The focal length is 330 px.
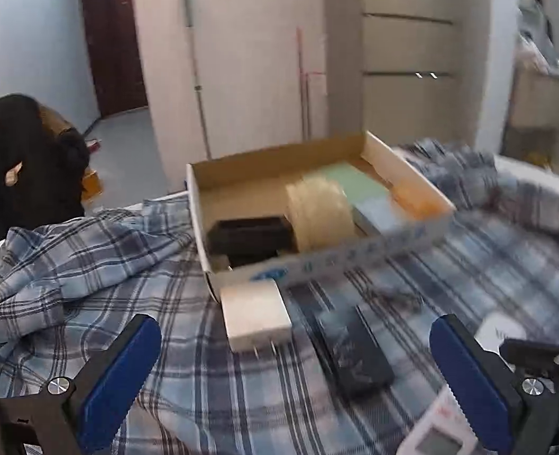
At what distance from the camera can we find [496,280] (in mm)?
250

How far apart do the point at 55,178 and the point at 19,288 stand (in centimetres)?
112.2

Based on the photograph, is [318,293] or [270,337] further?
[318,293]

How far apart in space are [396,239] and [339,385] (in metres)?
0.142

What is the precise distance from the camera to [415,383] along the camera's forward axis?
0.615ft

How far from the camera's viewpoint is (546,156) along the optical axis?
1.994 metres

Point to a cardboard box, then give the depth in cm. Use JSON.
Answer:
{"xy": [244, 283], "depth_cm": 24.8}

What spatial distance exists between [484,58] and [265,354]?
1765 mm

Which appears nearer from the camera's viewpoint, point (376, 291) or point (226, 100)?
point (376, 291)

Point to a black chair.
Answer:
(16, 167)

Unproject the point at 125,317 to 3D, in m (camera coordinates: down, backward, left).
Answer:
(0.078, -0.253, 0.134)

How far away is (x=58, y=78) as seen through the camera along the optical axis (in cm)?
248.4

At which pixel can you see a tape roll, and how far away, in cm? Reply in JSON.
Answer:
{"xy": [320, 209], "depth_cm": 25.0}

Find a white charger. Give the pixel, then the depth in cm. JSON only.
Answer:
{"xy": [254, 315], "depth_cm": 22.4}

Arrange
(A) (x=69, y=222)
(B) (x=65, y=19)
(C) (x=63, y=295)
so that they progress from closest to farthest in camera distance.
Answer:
(C) (x=63, y=295), (A) (x=69, y=222), (B) (x=65, y=19)

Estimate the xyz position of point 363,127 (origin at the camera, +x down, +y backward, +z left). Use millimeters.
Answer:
(-423, -1301, -351)

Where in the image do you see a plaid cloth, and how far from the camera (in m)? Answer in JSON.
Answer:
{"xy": [201, 394], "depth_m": 0.194}

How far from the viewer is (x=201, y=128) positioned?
5.223 feet

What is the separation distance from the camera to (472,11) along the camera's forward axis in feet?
3.929

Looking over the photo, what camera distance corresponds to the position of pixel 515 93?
139.1cm

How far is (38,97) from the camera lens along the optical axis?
2.107 m

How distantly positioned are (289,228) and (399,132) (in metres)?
1.273
